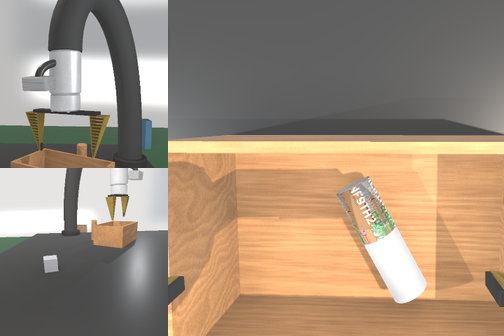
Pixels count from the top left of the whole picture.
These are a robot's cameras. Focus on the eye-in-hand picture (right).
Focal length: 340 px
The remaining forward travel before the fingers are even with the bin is 8.3 cm.
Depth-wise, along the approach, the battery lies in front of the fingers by 6.0 cm.
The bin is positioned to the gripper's left.
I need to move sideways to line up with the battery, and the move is 1.8 cm to the right.
